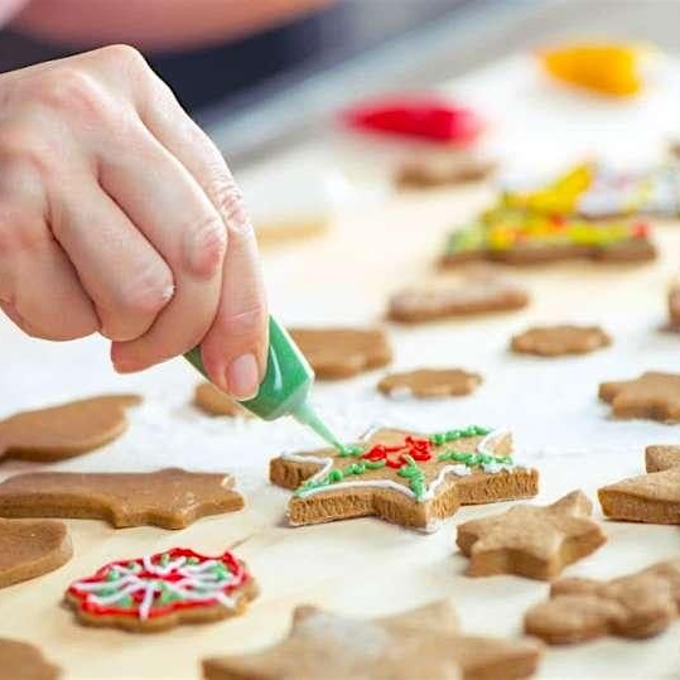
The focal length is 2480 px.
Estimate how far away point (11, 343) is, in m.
0.877
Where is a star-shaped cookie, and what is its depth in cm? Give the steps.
Pixel: (404, 476)
Endpoints: (275, 483), (535, 471)
Size in the image = √((535 − 275)² + (483 − 471)²) = 260 px
Physical size ≈ 7.4 cm
Depth = focal length × physical size / size in the image = 2480 × 7.4 / 260 = 70.6 cm
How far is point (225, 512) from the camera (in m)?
0.715
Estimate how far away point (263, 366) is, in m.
0.704
